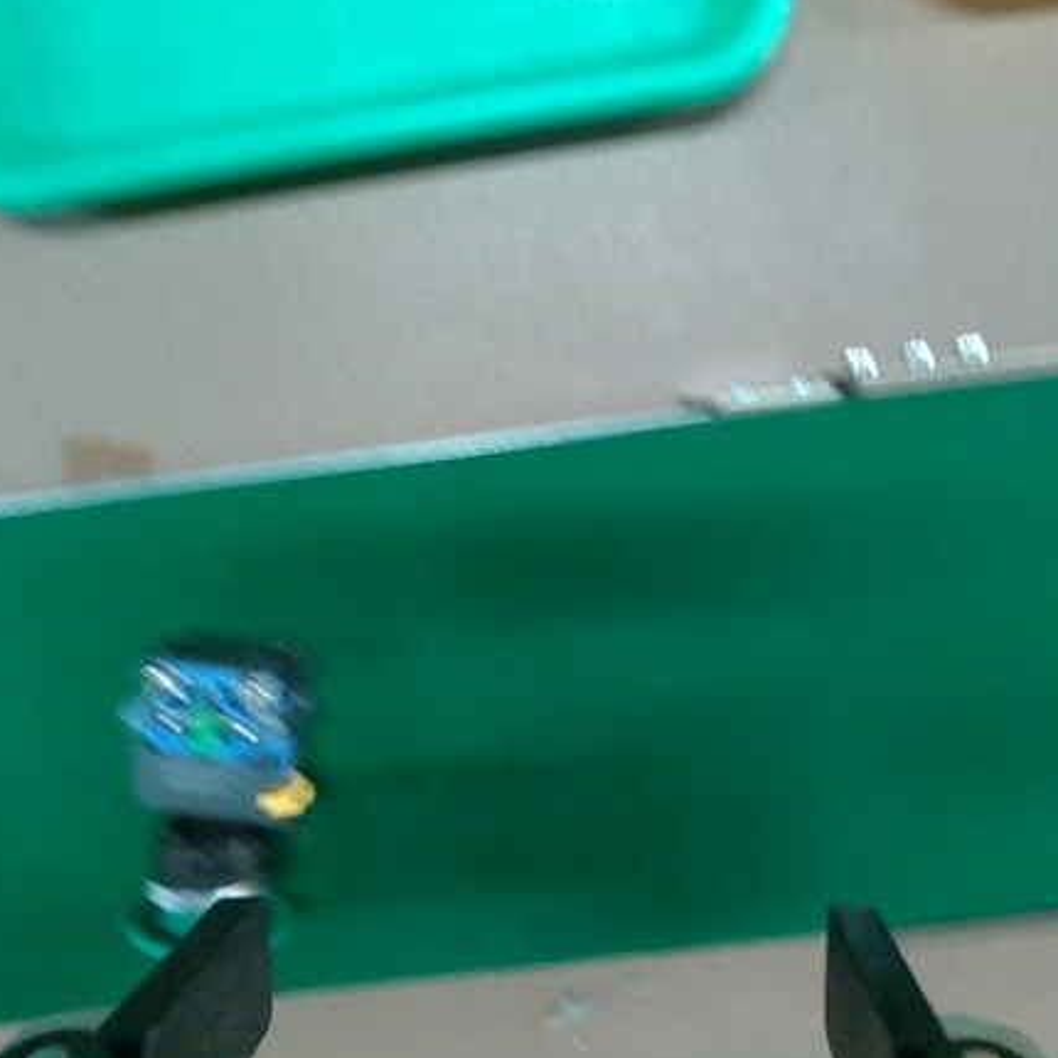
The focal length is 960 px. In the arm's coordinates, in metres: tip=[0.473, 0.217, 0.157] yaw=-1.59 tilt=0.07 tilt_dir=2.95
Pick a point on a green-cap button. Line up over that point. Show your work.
Green-cap button: pixel (207, 763)
Spot straight below the gripper: (579, 742)
Error right in the picture ≈ -0.097 m
Error up in the picture ≈ -0.002 m
Picture right, in the arm's axes = (cos(yaw), sin(yaw)) = (cos(-1.59), sin(-1.59)) = (-0.019, -1.000)
Picture up, in the arm's axes = (-sin(yaw), cos(yaw)) = (1.000, -0.019)
Move = error right × picture right + error up × picture up = -0.097 × (-0.019, -1.000) + (-0.002) × (1.000, -0.019) = (0.000, 0.097) m
Target = tip + move = (0.473, 0.217) + (0.000, 0.097) = (0.473, 0.314) m
Distance to move = √(0.000² + 0.097²) = 0.097 m
Lined up to begin with (within 0.02 m)? 0.097 ≥ 0.02, so no
